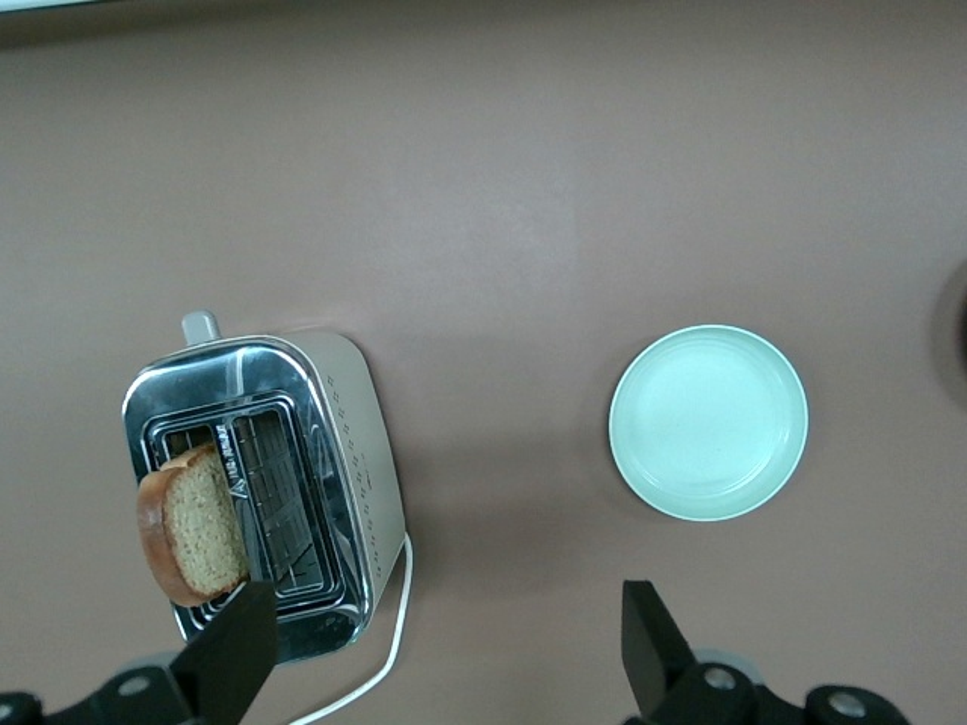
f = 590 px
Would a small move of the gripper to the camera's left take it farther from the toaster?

No

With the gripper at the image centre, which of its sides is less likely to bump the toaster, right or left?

Right

